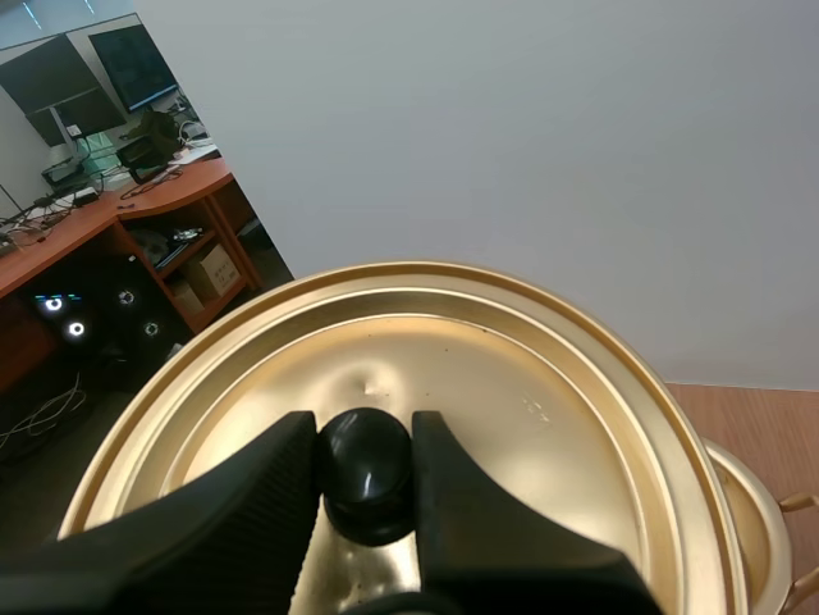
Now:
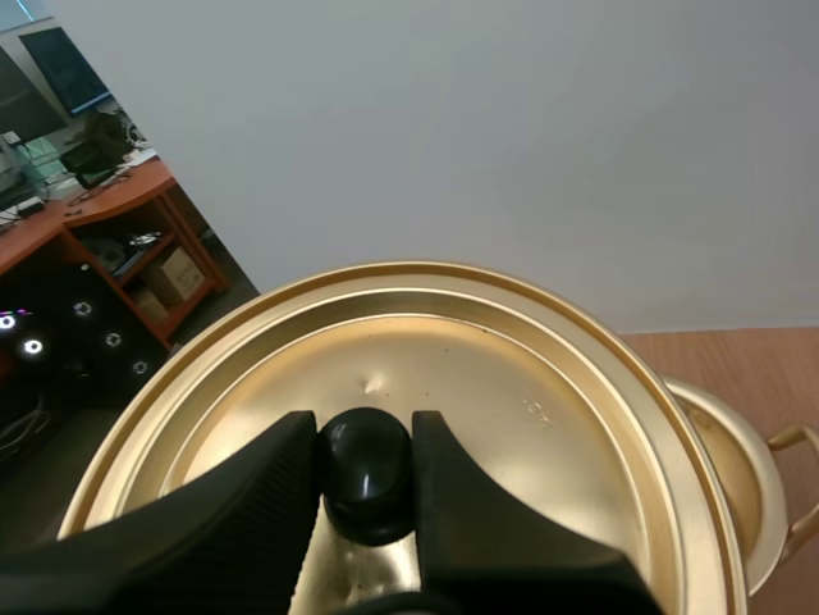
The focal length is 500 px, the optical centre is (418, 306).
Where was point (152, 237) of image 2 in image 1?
[194, 233]
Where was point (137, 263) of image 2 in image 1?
[178, 257]
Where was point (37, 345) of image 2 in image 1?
[80, 328]
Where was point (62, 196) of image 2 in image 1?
[115, 188]
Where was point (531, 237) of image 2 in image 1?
[574, 290]
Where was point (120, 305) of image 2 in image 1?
[160, 296]
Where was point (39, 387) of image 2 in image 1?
[77, 367]
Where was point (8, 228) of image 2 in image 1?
[64, 215]
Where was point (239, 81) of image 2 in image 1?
[325, 134]
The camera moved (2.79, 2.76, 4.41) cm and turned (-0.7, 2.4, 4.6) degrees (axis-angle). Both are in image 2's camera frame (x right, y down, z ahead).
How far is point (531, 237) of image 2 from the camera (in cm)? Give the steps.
Same point in image 1: (574, 290)
Lens distortion: small
Without the rotation = (574, 290) rotated by (0.7, -2.4, -4.6) degrees = (549, 273)
Disparity in y = 273 - 237 = 36 px
Pixels from centre = 273 - 306 = -33 px
Depth = (focal length · move down - pixels from centre · move ahead) / disparity = (500 · 2.76 - (-33) · 4.41) / 36 = (1380 - (-145.53)) / 36 = 1525.53 / 36 = 42.4 cm
